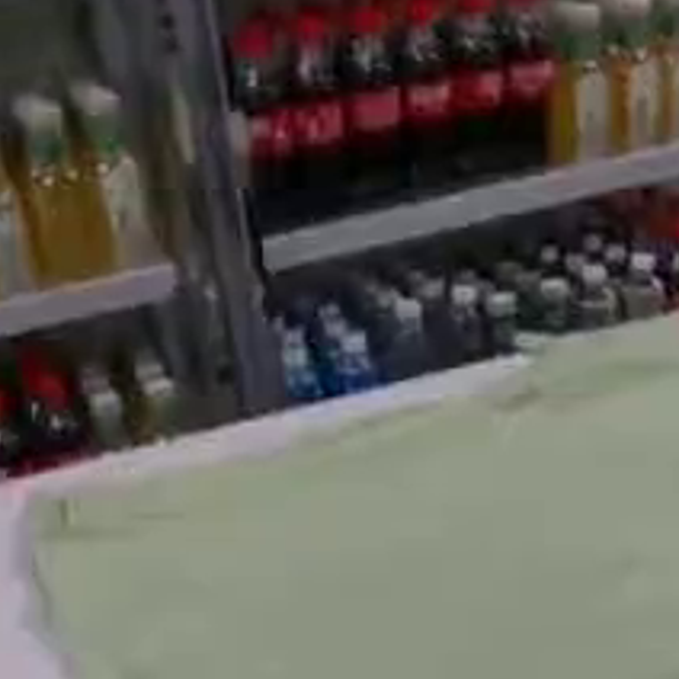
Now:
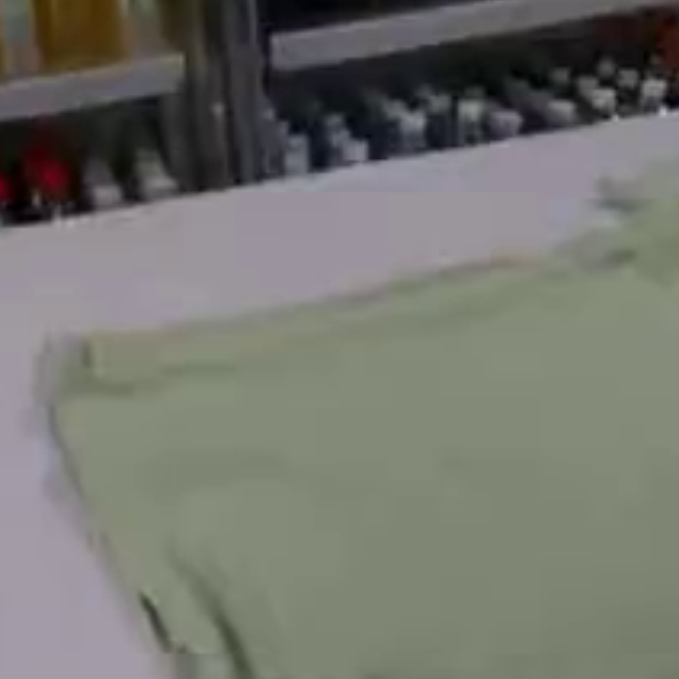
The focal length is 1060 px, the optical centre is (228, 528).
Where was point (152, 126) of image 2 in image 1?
[149, 332]
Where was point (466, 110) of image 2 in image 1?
[459, 293]
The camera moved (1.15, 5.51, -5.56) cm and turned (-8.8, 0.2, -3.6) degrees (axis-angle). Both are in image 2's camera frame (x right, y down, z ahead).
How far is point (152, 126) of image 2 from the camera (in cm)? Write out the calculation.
In image 1: (149, 332)
Lens distortion: small
Without the rotation = (149, 332) rotated by (8.8, -0.2, 3.6) degrees = (160, 152)
Shift in y = 152 − 126 = 26 px
Pixels from centre = 152 − 528 = -376 px
Depth = (focal length × move down − pixels from centre × move ahead) ÷ shift = (1060 × 5.51 − (-376) × (-5.56)) ÷ 26 = (5840.6 − 2090.56) ÷ 26 = 3750.04 ÷ 26 = 144.2 cm
